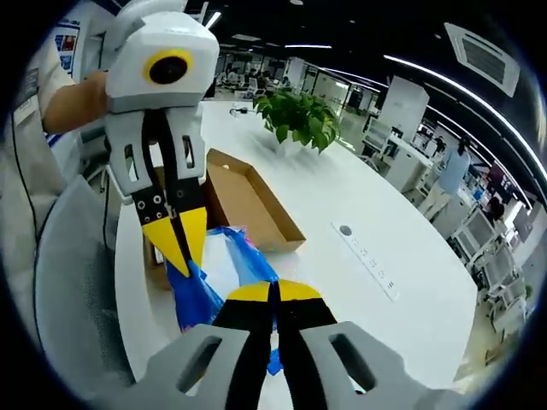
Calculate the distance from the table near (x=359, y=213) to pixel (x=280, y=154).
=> about 41.6 centimetres
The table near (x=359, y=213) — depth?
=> about 57.3 centimetres
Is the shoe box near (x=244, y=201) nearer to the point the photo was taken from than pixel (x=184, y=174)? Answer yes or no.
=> no
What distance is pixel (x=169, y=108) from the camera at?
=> about 10.8 centimetres
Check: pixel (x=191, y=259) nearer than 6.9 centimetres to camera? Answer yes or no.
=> no
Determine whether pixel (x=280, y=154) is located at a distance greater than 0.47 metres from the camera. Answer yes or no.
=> yes
